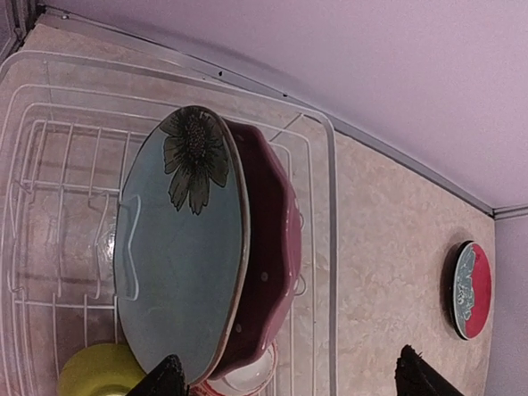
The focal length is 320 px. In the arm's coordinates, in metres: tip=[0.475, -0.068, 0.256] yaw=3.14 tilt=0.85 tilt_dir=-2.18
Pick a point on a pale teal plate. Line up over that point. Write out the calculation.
Pale teal plate: at (183, 218)
Going straight down, the gripper lands at: (223, 342)
Gap right in the picture ≈ -0.005 m
Gap up in the picture ≈ 0.072 m
Picture right, in the arm's axes = (cos(yaw), sin(yaw)) = (cos(3.14), sin(3.14)) = (-1.000, 0.002)
Picture up, in the arm's axes = (-sin(yaw), cos(yaw)) = (-0.002, -1.000)
Move = gap right × picture right + gap up × picture up = -0.005 × (-1.000, 0.002) + 0.072 × (-0.002, -1.000) = (0.005, -0.072) m
New position = tip + move = (0.475, -0.068) + (0.005, -0.072) = (0.480, -0.140) m
Length of the move = √(0.005² + (-0.072)²) = 0.072 m
Lined up already (within 0.02 m)? 0.072 ≥ 0.02, so no
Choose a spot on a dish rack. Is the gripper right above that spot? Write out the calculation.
Dish rack: at (80, 115)
Going straight down, the gripper lands at: (223, 342)
Gap right in the picture ≈ -0.104 m
Gap up in the picture ≈ 0.196 m
Picture right, in the arm's axes = (cos(yaw), sin(yaw)) = (cos(3.14), sin(3.14)) = (-1.000, 0.002)
Picture up, in the arm's axes = (-sin(yaw), cos(yaw)) = (-0.002, -1.000)
Move = gap right × picture right + gap up × picture up = -0.104 × (-1.000, 0.002) + 0.196 × (-0.002, -1.000) = (0.104, -0.196) m
New position = tip + move = (0.475, -0.068) + (0.104, -0.196) = (0.579, -0.264) m
Length of the move = √(0.104² + (-0.196)²) = 0.222 m
Lined up (within 0.02 m)? 0.222 ≥ 0.02, so no
